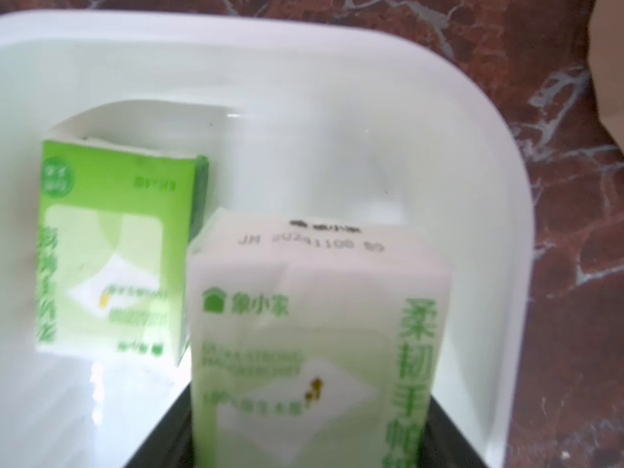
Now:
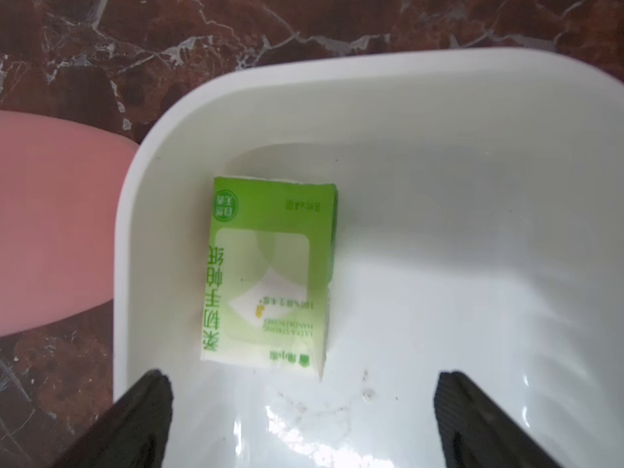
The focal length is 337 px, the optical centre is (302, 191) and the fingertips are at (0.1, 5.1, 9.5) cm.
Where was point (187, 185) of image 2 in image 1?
[0, 150]
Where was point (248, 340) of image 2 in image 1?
[91, 331]
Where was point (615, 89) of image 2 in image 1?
[469, 92]
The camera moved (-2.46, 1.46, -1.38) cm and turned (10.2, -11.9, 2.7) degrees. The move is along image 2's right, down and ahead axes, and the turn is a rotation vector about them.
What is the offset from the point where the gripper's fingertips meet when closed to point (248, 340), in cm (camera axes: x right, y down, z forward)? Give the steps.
Same point in image 1: (91, 331)
Lens distortion: small
With the camera's turn undone = (91, 331) rotated by (-10.2, 11.9, -2.7) degrees = (172, 397)
Disparity in x = 172 − 248 = -76 px
Pixels from centre = 172 − 302 = -130 px
Depth = (focal length × move right − pixels from centre × move ahead) ÷ disparity = (337 × (-2.46) − (-130) × (-1.38)) ÷ (-76) = (-829.02 − 179.4) ÷ (-76) = -1008.42 ÷ (-76) = 13.3 cm
Right of the camera ≈ -2.1 cm
Down from the camera ≈ 5.5 cm
Offset = (right, down, depth) − fingertips = (-2.1, 5.5, 13.3) − (0.1, 5.1, 9.5) = (-2.2, 0.4, 3.8) cm
Would closing now pinch that exact spot? no
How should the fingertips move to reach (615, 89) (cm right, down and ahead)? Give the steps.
Same point in image 1: (469, 92)
Lens distortion: small
With the camera's turn undone = (469, 92) rotated by (-10.2, 11.9, -2.7) degrees = (554, 136)
Disparity in x = 554 − 615 = -61 px
Pixels from centre = 554 − 302 = 252 px
Depth = (focal length × move right − pixels from centre × move ahead) ÷ disparity = (337 × (-2.46) − 252 × (-1.38)) ÷ (-61) = (-829.02 − (-347.76)) ÷ (-61) = -481.26 ÷ (-61) = 7.9 cm
Right of the camera ≈ 7.4 cm
Down from the camera ≈ -2.2 cm
Offset = (right, down, depth) − fingertips = (7.4, -2.2, 7.9) − (0.1, 5.1, 9.5) = (7.3, -7.3, -1.6) cm
Would closing now pinch that exact spot? no
